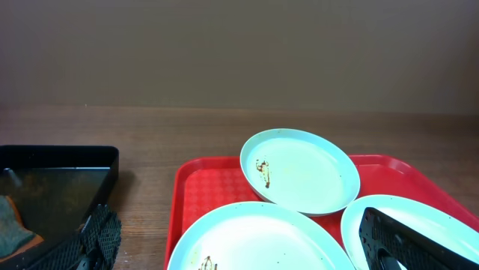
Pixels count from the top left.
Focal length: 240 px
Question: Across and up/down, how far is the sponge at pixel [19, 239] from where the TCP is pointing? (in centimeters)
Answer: Left 23.9 centimetres and down 14.4 centimetres

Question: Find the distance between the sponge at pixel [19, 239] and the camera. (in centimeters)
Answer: 26.1 centimetres

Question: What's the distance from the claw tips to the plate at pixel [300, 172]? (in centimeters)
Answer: 31.8 centimetres

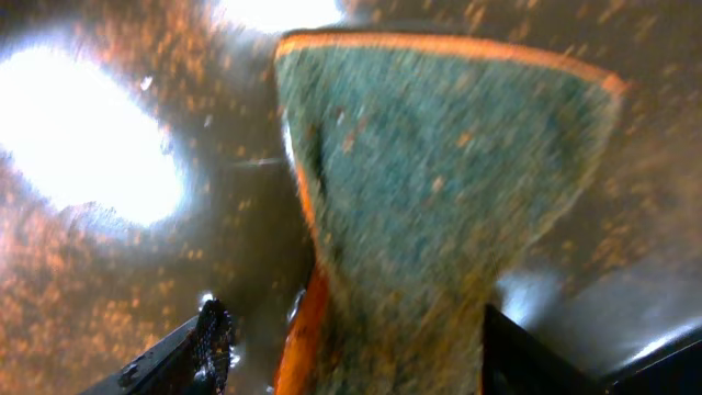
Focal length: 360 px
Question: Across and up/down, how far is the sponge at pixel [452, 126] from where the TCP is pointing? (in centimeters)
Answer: Right 2.4 centimetres and up 5.1 centimetres

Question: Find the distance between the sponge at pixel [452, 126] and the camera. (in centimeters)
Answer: 8.3 centimetres

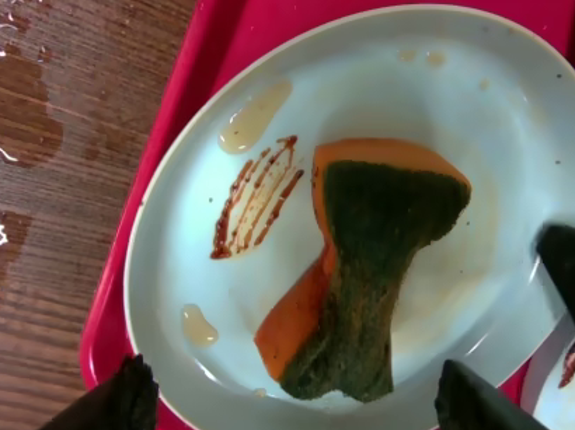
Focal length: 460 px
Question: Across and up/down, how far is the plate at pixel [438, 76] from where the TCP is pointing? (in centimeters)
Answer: Right 4.9 centimetres and up 5.0 centimetres

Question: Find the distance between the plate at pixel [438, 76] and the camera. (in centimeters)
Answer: 15.6 centimetres

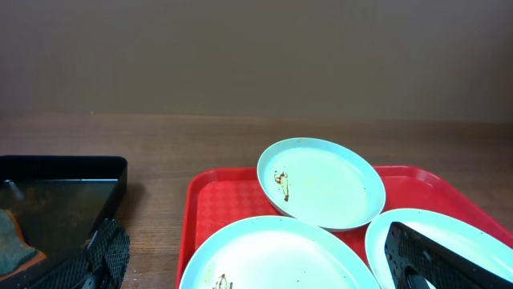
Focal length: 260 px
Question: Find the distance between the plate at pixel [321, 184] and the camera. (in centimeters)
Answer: 39.6 centimetres

